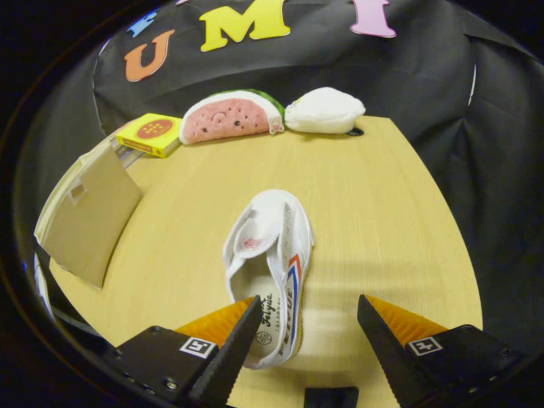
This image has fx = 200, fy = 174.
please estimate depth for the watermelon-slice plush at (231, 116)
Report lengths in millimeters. 458 mm
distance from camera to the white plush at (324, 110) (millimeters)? 391 mm
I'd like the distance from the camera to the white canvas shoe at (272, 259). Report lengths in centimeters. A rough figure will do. 18 cm
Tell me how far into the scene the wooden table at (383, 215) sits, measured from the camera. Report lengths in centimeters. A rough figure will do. 25 cm
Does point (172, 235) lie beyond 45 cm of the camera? No
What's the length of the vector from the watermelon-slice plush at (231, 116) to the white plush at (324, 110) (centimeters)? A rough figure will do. 23 cm
